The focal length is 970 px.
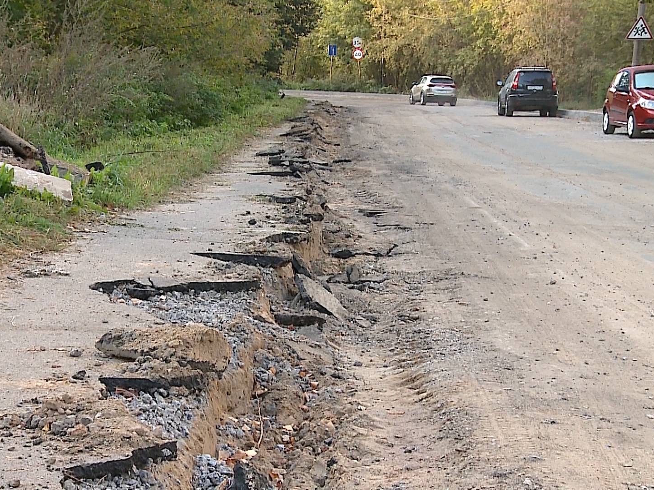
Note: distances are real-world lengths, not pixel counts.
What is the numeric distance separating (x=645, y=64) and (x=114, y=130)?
25449 millimetres

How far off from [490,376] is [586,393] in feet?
1.71

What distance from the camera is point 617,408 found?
4.69m

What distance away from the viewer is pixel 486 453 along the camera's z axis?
4.15 m

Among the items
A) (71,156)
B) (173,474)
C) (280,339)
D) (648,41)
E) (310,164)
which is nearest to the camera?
(173,474)

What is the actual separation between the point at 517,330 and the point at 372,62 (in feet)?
232

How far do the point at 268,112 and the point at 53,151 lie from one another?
15.6 metres

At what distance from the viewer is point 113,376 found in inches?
172

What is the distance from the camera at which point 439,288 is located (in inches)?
291

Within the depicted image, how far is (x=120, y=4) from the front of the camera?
20.5 meters

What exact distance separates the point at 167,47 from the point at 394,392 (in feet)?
60.4

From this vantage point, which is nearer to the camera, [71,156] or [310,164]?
[71,156]

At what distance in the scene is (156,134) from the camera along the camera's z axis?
1778 cm

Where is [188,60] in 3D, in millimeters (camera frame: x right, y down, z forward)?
(-3389, -4511, 23604)

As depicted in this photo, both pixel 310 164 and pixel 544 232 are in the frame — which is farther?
pixel 310 164

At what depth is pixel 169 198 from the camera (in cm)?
1093

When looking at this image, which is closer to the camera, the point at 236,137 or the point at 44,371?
the point at 44,371

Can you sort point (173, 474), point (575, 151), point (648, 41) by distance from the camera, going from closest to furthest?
1. point (173, 474)
2. point (575, 151)
3. point (648, 41)

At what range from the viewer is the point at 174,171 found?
12728 millimetres

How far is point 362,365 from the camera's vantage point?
572 centimetres

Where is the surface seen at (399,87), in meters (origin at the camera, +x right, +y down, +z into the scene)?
(5.46, -11.87, 73.52)

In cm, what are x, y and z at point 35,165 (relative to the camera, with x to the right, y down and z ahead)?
(-317, -87, 1044)

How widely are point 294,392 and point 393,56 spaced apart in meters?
66.9
